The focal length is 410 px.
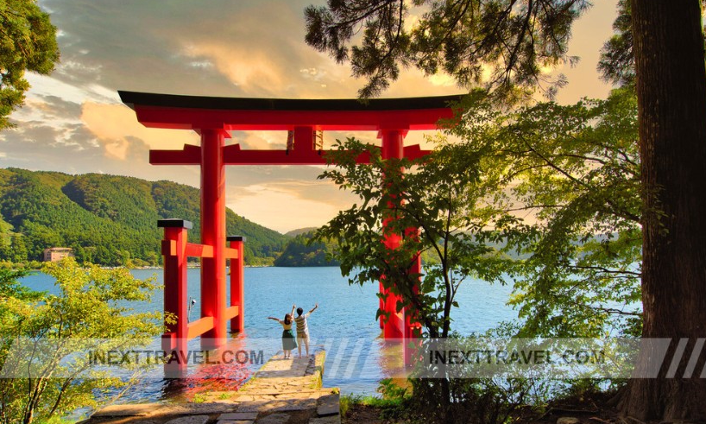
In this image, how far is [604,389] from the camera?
13.8 feet

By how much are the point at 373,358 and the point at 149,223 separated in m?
43.4

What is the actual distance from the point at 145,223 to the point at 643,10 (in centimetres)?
4830

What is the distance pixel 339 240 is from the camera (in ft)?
8.03

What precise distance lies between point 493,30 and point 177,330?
254 inches

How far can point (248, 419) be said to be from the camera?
3395 millimetres

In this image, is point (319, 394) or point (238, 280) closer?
point (319, 394)

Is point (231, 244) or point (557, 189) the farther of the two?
point (231, 244)

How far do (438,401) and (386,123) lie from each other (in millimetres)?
6896

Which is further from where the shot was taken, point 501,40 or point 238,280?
point 238,280

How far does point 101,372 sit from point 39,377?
28.4 inches

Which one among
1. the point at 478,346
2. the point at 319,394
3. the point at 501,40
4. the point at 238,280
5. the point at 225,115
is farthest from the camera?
the point at 238,280

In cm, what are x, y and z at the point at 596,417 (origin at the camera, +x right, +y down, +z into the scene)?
(186, 156, 324)

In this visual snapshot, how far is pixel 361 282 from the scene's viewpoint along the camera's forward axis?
7.43 feet

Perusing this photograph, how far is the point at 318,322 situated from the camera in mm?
14610

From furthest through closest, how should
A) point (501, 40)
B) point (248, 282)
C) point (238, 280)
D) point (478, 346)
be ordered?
point (248, 282) → point (238, 280) → point (501, 40) → point (478, 346)

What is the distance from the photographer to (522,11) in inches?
209

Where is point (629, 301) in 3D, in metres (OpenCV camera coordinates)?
(2.76, 0.89, 4.19)

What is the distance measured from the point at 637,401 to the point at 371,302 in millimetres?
19157

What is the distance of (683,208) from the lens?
2.80m

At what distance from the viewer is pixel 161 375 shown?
706 centimetres

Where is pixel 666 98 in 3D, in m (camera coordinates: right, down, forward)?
(2.19, -0.80, 2.88)

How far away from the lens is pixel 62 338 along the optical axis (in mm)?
4356
